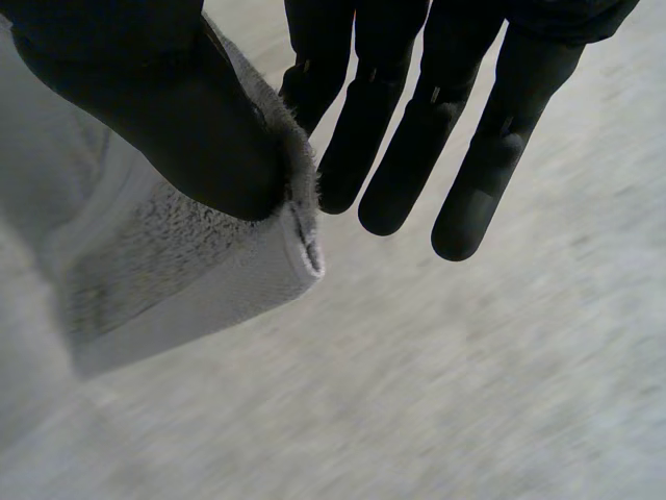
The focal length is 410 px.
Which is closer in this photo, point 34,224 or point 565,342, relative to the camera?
point 34,224

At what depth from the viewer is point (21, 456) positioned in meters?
0.433

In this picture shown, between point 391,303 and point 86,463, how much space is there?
1.295 ft

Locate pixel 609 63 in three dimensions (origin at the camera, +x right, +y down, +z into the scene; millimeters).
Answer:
(428, -281, 621)

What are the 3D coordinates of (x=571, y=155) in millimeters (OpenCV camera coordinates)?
(356, -134, 598)

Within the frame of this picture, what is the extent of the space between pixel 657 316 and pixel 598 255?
13.4 cm

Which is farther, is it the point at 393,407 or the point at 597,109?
the point at 597,109

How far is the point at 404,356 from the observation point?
530 millimetres

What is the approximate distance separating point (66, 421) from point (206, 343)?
0.551ft

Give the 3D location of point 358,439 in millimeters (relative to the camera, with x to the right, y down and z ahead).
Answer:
(36, 240, 509)

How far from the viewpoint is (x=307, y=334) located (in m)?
0.511

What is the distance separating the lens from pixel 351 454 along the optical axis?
1.657 feet

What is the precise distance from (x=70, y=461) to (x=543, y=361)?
59.9cm

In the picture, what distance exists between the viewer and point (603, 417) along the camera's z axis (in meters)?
0.579

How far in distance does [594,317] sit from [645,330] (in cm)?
9.1

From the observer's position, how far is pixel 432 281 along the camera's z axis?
21.50 inches

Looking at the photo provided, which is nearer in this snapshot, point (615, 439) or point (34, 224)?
point (34, 224)

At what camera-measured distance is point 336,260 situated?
527mm

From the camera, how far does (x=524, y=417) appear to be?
21.83 inches

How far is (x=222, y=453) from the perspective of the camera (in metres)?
0.478

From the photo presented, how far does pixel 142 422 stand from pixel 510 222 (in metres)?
0.533
